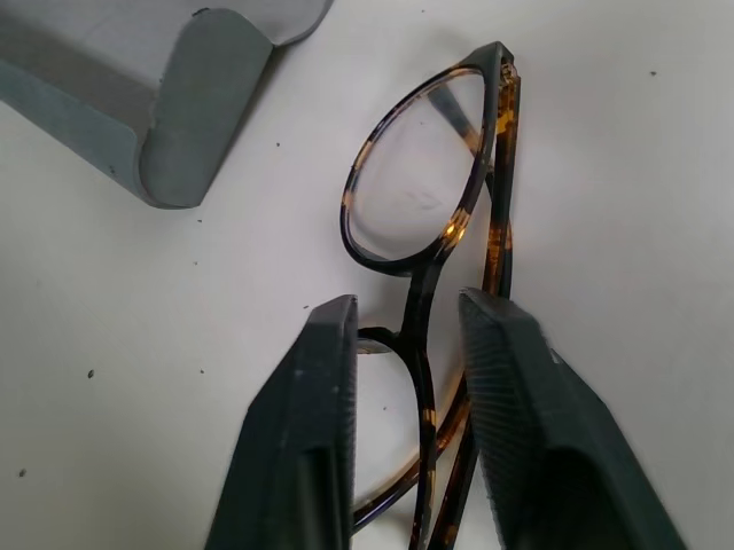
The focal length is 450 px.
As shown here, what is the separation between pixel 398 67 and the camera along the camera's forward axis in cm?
13.2

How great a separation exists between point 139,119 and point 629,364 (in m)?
0.136

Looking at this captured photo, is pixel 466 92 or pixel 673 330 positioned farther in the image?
pixel 466 92

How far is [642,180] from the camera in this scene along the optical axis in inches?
4.16

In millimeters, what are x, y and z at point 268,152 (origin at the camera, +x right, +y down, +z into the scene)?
(-29, -38, 142)

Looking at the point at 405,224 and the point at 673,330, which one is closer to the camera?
the point at 673,330

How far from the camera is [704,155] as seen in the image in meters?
0.103

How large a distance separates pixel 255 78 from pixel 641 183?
11.2 centimetres

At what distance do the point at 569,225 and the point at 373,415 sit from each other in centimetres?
6.8

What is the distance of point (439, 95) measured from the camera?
126 millimetres

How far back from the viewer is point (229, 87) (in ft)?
0.438

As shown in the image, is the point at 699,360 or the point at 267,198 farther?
the point at 267,198

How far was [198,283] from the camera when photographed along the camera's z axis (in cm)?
14.2

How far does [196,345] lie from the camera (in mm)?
138

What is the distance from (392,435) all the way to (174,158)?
9.8cm

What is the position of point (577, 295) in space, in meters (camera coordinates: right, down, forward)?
(0.050, 0.005, 0.105)

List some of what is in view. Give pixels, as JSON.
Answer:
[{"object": "glasses", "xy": [413, 206]}]

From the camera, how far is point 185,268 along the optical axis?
0.474ft
